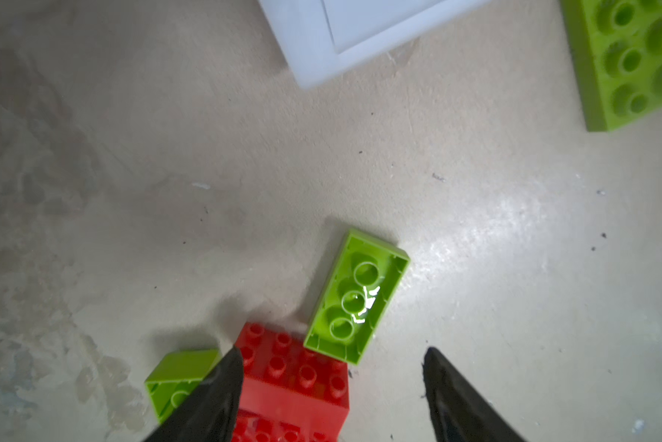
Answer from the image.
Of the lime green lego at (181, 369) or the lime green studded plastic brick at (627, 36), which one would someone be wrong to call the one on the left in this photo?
the lime green studded plastic brick
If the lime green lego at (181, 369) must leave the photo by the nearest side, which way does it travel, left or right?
left
